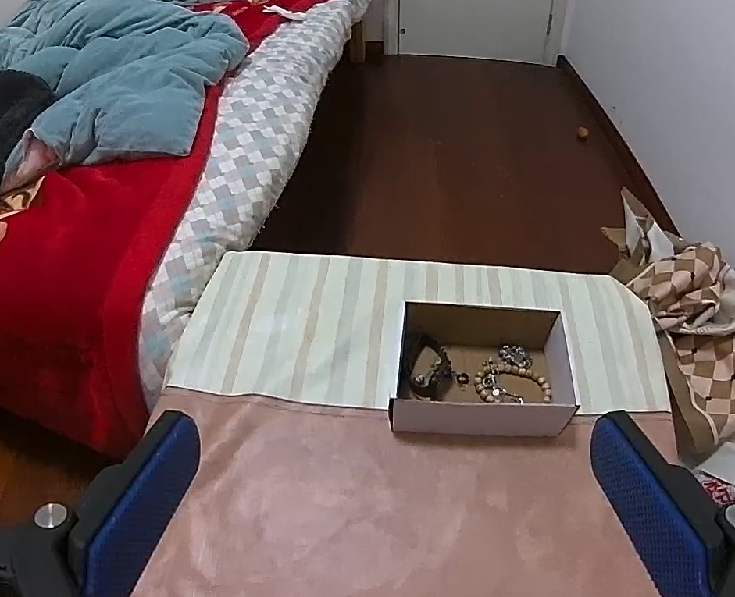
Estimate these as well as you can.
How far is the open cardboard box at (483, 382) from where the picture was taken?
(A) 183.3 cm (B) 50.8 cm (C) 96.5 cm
(B)
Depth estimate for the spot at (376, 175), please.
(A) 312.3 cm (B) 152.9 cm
(B)
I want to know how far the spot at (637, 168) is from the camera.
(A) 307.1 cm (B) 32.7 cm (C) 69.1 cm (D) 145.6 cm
(D)
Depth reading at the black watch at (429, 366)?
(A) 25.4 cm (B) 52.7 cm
(B)
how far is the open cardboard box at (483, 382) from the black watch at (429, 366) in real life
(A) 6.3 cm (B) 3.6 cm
(A)
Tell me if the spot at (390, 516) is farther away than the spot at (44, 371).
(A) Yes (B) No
(B)
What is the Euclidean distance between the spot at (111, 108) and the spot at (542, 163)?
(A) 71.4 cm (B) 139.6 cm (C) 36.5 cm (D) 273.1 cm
(B)
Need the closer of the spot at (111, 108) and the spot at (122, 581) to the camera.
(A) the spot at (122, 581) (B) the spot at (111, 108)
(A)
